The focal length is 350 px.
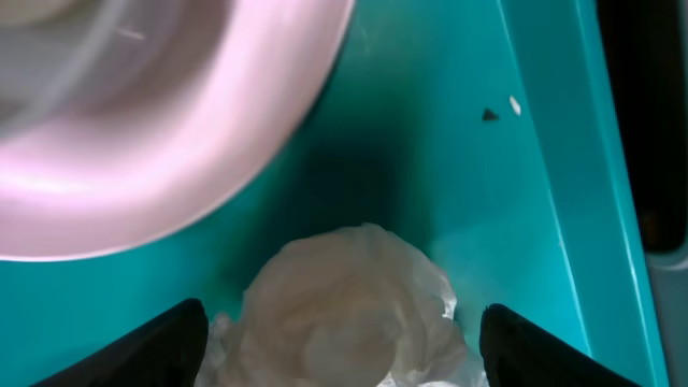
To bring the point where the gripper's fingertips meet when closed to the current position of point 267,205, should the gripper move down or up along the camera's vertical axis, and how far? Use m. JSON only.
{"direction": "up", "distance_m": 0.030}

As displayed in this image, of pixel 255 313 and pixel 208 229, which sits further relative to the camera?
pixel 208 229

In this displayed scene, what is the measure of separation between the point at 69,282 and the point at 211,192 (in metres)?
0.08

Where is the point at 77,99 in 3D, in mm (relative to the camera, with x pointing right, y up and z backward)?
(-83, 30, -107)

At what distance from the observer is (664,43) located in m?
0.08

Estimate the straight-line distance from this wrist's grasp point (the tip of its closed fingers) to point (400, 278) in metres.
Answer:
0.02

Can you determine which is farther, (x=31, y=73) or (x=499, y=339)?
(x=31, y=73)

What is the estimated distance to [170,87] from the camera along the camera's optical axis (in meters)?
0.11

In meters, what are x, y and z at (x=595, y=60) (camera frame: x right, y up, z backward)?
(0.069, 0.037, -0.095)

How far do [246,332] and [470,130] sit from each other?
0.298 feet

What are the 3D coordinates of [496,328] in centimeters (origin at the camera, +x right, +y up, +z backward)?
(3.8, -3.4, -8.7)

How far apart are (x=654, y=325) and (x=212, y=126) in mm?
158

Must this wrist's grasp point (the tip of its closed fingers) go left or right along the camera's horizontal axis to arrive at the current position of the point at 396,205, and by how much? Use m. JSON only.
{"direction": "right", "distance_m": 0.019}

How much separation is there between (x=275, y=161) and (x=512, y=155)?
79 millimetres

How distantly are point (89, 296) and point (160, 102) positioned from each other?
8.1cm

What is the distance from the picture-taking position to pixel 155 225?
102mm

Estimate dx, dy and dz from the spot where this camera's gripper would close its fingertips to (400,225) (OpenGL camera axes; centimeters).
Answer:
(2.0, 2.3, -2.7)

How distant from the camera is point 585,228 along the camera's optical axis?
0.381ft

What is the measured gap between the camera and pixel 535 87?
10.7cm

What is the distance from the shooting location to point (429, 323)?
9.6cm

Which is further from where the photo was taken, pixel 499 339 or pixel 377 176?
pixel 377 176

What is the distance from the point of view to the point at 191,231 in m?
0.12

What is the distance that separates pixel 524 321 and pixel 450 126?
0.06m

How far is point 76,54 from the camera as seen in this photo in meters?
0.10

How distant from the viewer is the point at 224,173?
101 millimetres
